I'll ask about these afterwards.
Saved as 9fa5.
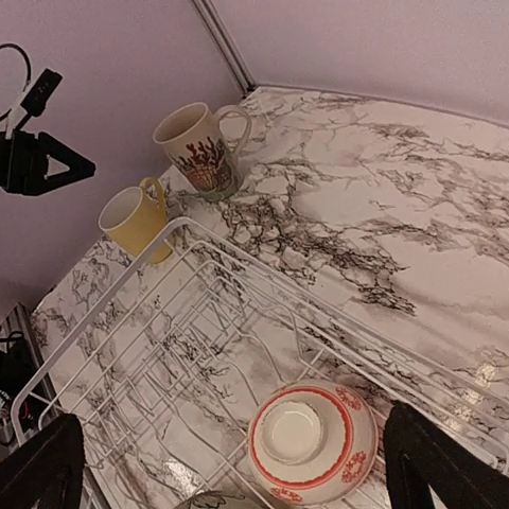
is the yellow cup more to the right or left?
left

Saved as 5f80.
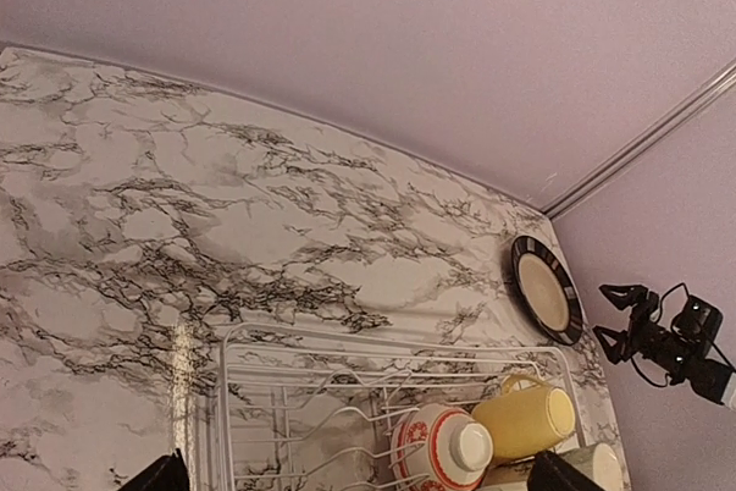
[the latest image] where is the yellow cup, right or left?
right

